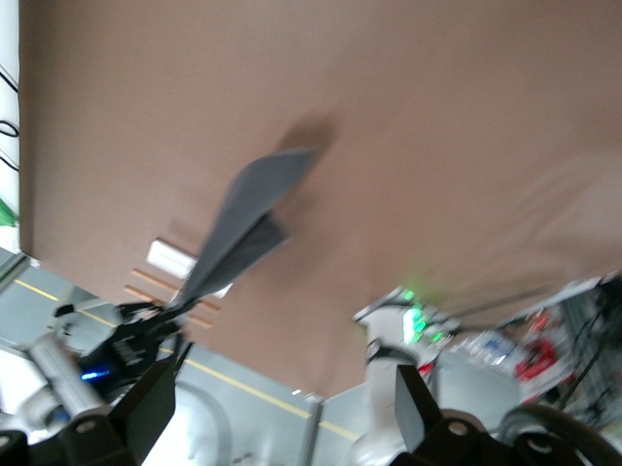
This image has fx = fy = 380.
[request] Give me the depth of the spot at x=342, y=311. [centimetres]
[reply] 105.5 centimetres.
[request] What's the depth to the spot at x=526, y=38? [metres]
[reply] 0.517 metres.
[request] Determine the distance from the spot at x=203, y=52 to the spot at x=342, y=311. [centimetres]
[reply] 72.5 centimetres.
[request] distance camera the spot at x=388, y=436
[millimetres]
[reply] 739 millimetres.
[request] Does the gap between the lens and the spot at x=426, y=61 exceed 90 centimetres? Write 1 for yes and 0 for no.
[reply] 0
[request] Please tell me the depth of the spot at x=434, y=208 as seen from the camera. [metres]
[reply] 0.746 metres.
